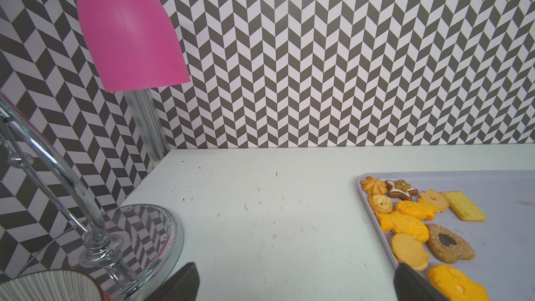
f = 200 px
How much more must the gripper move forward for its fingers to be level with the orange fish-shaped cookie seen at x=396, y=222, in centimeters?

14.8 cm

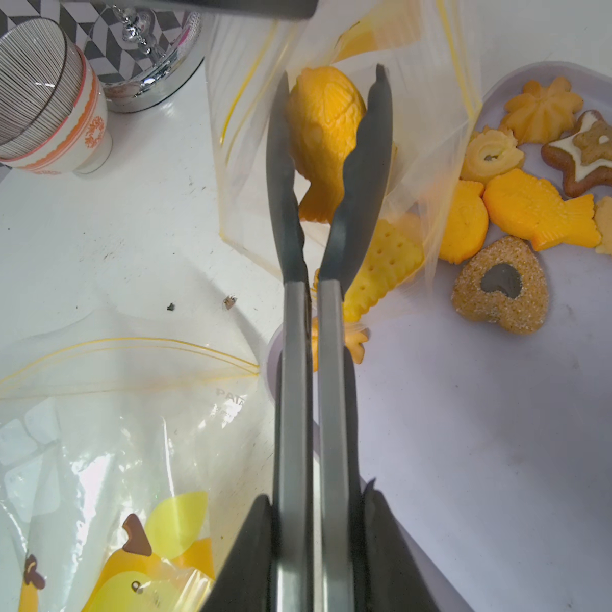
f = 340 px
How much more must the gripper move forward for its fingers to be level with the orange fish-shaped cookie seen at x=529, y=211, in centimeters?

13.1 cm

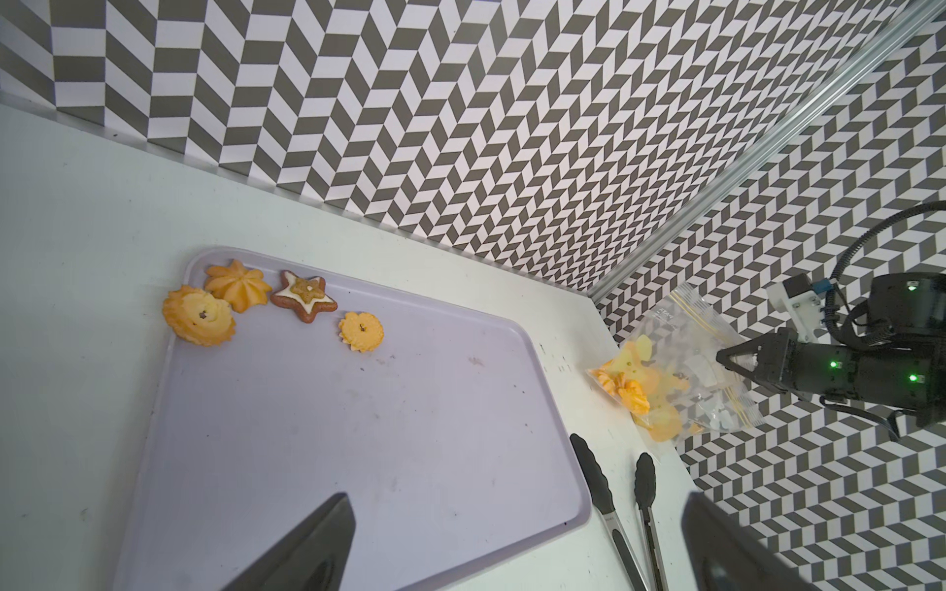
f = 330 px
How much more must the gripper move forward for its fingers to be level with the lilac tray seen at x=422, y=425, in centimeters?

18.2 cm

